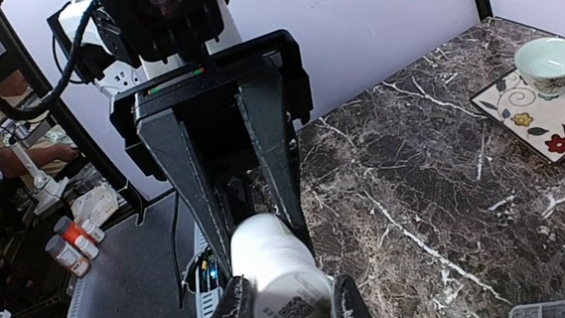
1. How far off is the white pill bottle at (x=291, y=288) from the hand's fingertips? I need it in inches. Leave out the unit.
0.4
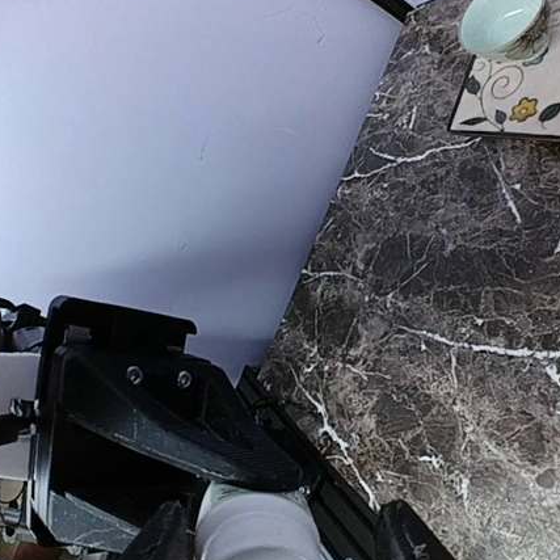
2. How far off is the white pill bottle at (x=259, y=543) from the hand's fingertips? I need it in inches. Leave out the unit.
0.8
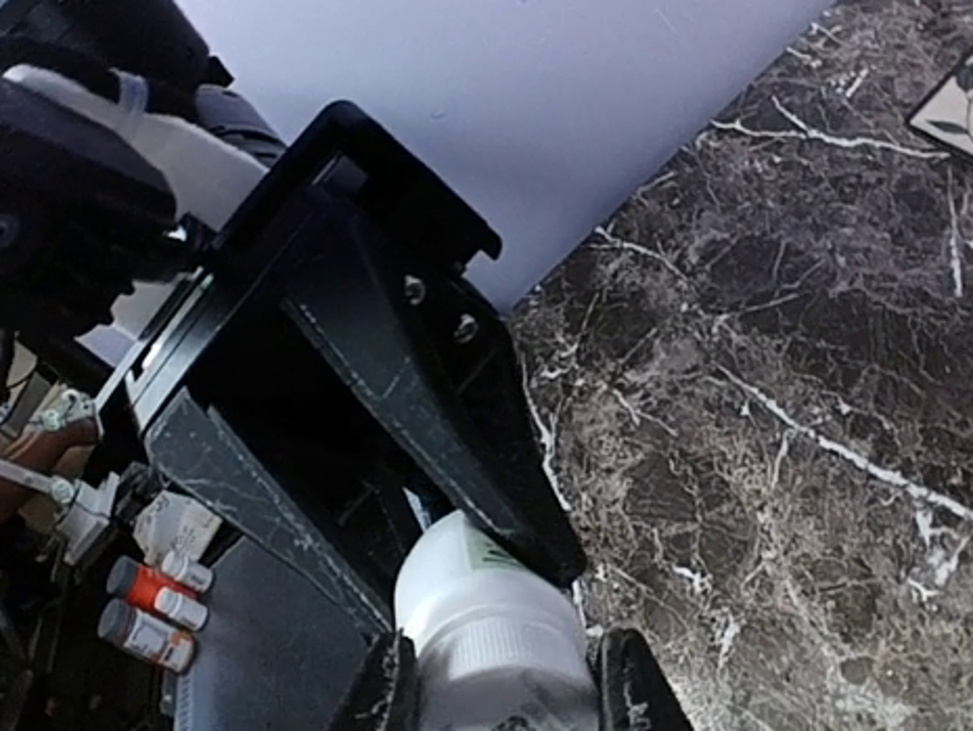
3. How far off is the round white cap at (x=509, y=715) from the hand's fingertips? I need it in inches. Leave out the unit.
0.5
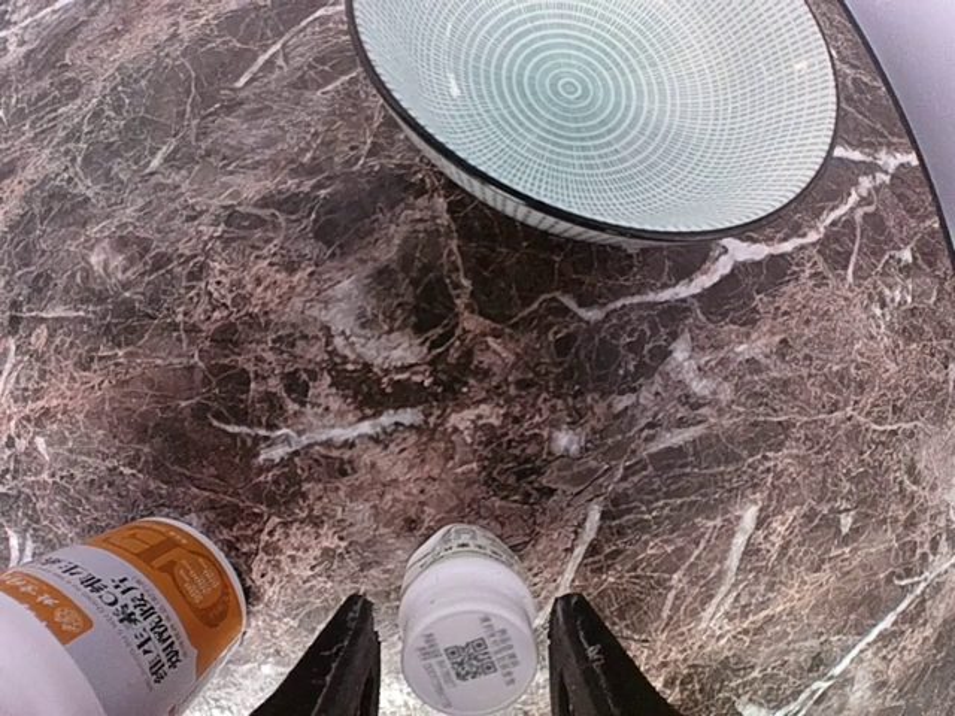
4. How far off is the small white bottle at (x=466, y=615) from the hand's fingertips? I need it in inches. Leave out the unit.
0.5
